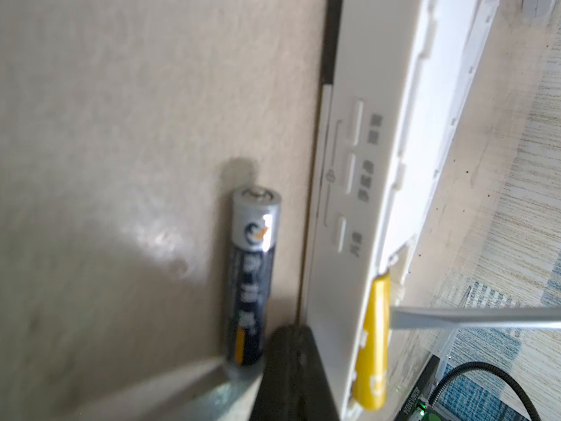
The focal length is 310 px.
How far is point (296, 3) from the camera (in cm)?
6.2
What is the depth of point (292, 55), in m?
0.065
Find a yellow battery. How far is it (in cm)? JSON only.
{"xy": [369, 386], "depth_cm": 9.0}
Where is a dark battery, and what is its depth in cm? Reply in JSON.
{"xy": [254, 202], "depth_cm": 6.0}
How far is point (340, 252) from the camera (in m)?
0.080
